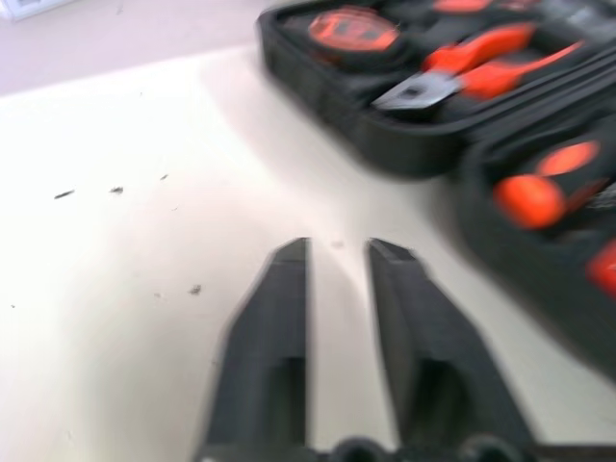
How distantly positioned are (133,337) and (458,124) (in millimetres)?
154

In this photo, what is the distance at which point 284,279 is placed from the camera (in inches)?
3.09

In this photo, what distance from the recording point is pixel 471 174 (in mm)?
149

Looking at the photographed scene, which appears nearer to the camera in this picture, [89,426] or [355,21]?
[89,426]

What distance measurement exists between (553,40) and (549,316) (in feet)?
0.599

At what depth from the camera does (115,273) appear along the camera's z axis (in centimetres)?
13.9

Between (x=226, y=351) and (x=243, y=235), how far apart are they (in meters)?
0.091

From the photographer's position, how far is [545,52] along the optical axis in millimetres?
229

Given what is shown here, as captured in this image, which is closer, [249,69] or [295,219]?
[295,219]

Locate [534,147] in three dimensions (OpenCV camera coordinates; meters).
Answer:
(0.100, -0.038, 0.167)

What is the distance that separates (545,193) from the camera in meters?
0.147

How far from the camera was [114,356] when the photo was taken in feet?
0.384

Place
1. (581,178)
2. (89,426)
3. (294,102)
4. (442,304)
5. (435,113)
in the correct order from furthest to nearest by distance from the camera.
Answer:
(294,102)
(435,113)
(581,178)
(89,426)
(442,304)

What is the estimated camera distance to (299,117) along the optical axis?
0.708 ft

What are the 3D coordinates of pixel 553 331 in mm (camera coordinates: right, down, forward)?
(88, 35, 134)

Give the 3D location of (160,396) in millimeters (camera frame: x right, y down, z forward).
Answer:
(-42, 47, 110)

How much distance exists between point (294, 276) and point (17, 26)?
0.324 metres

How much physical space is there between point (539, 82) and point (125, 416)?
22.7 centimetres

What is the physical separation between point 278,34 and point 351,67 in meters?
0.050

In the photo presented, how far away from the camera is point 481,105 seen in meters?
0.180

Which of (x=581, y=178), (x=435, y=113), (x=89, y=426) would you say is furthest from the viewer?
(x=435, y=113)

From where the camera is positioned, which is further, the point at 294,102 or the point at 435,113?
the point at 294,102

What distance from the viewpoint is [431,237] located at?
0.158m
